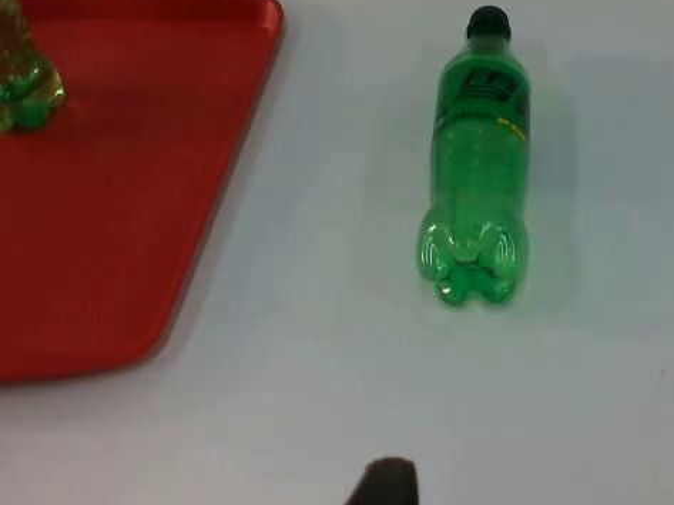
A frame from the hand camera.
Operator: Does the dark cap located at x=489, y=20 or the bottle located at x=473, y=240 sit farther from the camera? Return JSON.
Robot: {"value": "dark cap"}
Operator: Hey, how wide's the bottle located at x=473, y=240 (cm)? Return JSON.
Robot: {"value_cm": 5.6}
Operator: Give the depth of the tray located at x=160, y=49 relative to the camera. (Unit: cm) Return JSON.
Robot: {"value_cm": 66.6}
